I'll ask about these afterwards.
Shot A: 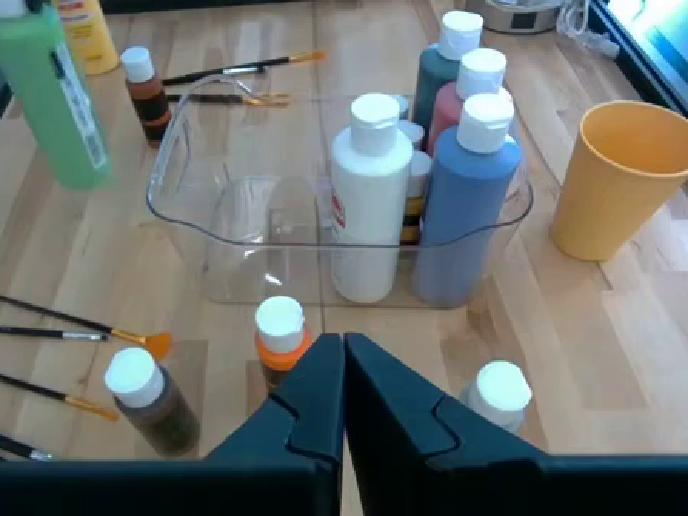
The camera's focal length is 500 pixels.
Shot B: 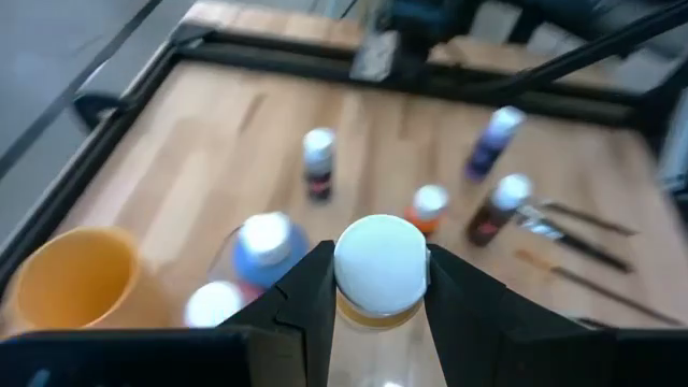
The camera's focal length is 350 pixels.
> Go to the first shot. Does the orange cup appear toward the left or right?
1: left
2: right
2: right
